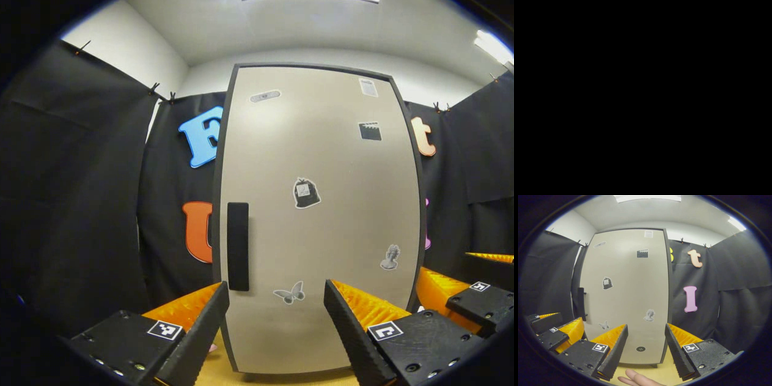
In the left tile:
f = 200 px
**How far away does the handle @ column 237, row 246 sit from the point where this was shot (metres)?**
0.301 m.

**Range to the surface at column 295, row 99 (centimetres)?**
35.0 cm.

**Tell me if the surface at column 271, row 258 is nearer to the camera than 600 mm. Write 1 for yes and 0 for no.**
1

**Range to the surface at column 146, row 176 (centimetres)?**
93.1 cm.

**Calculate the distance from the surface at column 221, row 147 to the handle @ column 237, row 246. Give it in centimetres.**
20.5 cm.

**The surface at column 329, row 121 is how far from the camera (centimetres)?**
32.9 cm.

